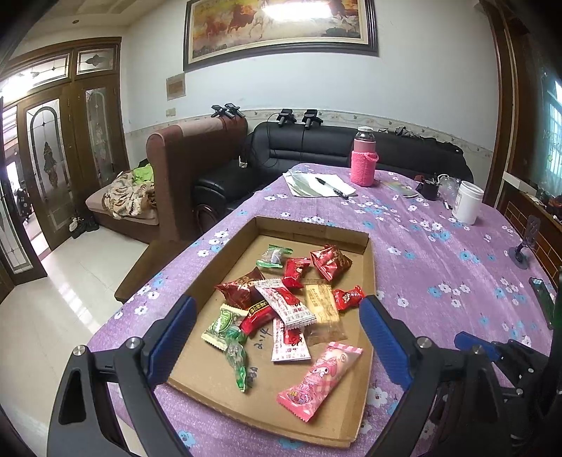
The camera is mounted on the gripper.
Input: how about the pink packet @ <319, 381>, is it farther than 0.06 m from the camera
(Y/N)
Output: Y
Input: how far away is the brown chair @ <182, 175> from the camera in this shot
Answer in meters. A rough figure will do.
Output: 1.27 m
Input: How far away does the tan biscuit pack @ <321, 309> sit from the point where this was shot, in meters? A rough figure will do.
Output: 0.24 m
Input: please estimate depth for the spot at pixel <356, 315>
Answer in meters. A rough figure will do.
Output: 0.25 m
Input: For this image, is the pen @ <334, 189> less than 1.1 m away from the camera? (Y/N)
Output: Y
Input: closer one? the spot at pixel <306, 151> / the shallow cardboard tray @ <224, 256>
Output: The shallow cardboard tray @ <224, 256>
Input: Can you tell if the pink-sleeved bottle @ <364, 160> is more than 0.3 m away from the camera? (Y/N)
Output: Y
